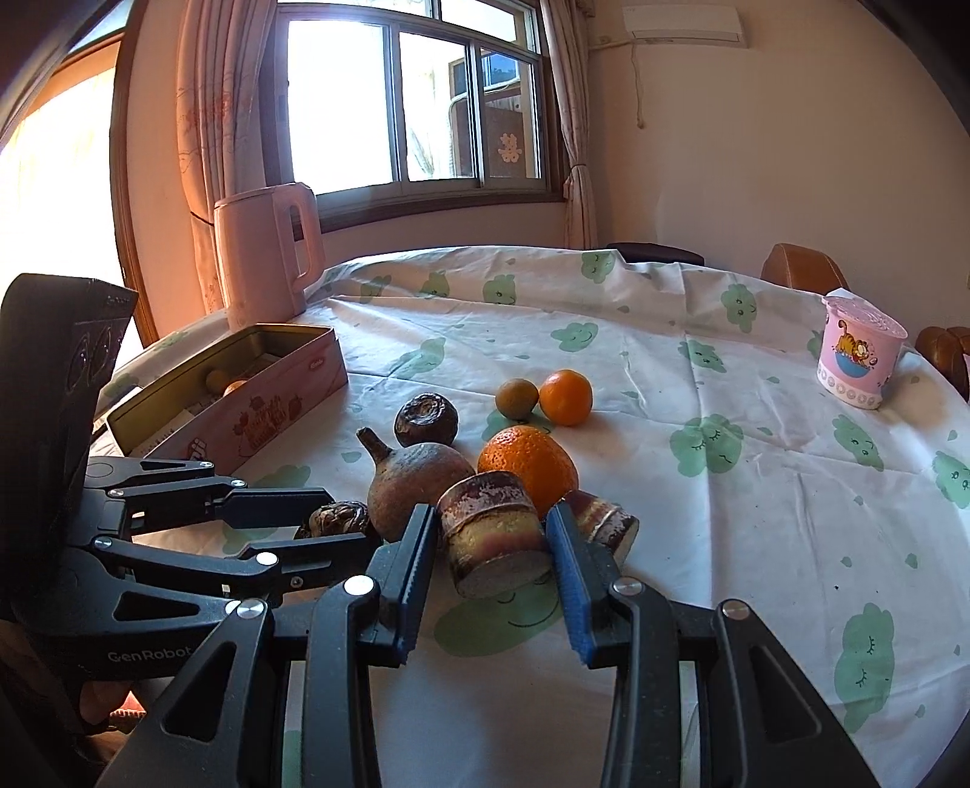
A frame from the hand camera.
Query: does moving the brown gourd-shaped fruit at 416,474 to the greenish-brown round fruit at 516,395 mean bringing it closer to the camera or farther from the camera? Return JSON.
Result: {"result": "farther"}
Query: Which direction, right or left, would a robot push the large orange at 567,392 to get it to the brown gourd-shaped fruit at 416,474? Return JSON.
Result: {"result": "left"}
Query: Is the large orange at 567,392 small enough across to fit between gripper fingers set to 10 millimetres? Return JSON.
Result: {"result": false}
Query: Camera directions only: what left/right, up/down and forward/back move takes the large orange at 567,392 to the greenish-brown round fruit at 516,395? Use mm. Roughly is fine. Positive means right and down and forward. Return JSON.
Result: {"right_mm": -30, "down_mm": 1, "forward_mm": 12}
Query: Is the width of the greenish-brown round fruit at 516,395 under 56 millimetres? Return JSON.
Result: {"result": true}
